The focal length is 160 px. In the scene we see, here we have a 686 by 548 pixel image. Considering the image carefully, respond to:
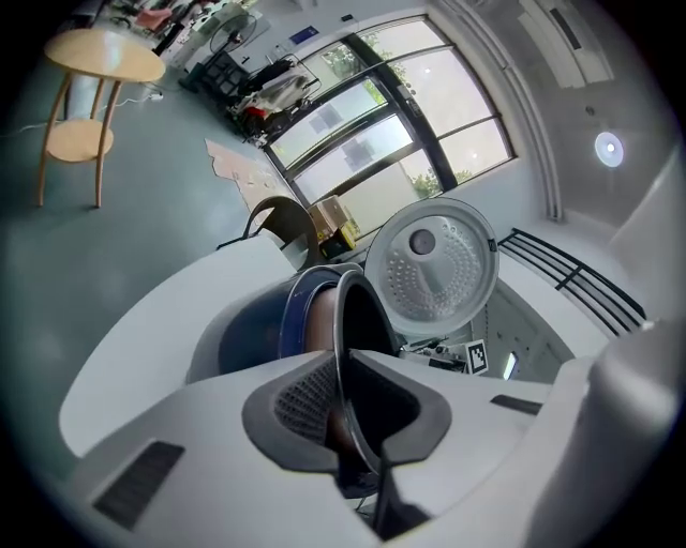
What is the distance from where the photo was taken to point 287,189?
3.357m

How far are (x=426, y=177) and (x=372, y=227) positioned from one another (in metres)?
1.720

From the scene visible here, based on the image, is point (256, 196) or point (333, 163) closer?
point (256, 196)

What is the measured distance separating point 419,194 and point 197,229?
4033 millimetres

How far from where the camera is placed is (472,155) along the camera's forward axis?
278.5 centimetres

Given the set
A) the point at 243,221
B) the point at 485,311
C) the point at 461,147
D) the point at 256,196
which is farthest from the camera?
the point at 485,311

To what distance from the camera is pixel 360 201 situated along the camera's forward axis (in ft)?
11.685

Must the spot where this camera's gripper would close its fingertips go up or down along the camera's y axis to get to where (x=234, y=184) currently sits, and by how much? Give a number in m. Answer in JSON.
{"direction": "up", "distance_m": 1.253}

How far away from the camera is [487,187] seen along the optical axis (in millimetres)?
2832

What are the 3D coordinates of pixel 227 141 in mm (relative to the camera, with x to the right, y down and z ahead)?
(-1975, -2230, 2015)

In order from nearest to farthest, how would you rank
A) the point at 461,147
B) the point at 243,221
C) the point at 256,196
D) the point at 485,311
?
the point at 243,221 → the point at 256,196 → the point at 461,147 → the point at 485,311

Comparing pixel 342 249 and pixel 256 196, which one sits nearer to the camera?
pixel 256 196

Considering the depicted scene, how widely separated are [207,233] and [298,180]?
9.108ft

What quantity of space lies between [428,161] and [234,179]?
12.497 feet

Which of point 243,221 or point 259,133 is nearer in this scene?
point 243,221

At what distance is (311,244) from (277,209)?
377 millimetres

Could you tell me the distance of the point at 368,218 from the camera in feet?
12.192

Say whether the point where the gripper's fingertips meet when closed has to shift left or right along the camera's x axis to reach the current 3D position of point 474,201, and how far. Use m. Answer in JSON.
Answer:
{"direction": "right", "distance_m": 3.026}

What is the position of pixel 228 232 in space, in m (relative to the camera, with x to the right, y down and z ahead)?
(-1.230, -0.417, 1.537)

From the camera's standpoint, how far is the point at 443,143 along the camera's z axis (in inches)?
109.68

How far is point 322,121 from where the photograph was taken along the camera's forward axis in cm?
280.1

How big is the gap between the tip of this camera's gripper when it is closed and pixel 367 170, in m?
3.884

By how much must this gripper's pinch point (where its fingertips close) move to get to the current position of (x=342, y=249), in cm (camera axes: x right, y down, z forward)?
(-2.0, -48.4, 314.1)

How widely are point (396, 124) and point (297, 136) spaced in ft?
7.115

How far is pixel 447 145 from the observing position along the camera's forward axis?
2780 millimetres

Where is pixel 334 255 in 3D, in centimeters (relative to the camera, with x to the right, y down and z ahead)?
(-16.5, -33.0, 331.8)

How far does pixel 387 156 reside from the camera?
3.064 metres
